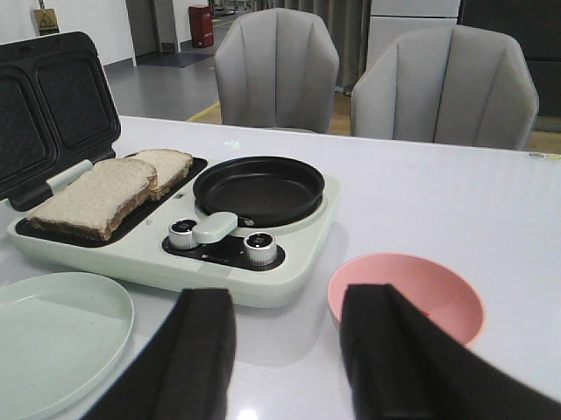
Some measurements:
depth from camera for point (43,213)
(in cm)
48.7
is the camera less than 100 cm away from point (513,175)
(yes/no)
yes
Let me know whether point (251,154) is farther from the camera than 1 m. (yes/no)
no
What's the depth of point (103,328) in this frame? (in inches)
16.7
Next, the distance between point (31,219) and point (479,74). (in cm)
113.4
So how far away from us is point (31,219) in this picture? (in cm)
48.7
